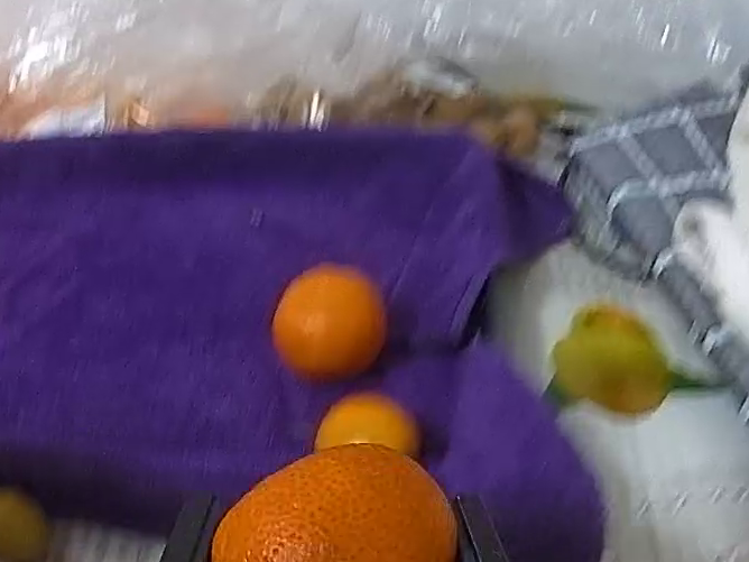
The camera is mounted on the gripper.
Would the lens need a longer focus distance for the larger orange @ <335, 554> than for the small orange fruit @ <330, 326>?
=> no
Ranking the objects by how close they appear to the image's bottom edge, closest first, does the larger orange @ <335, 554> rank above the small orange fruit @ <330, 326>?
=> yes
Would the larger orange @ <335, 554> need a longer hook than the small orange fruit @ <330, 326> to pull it in to the camera?
=> no
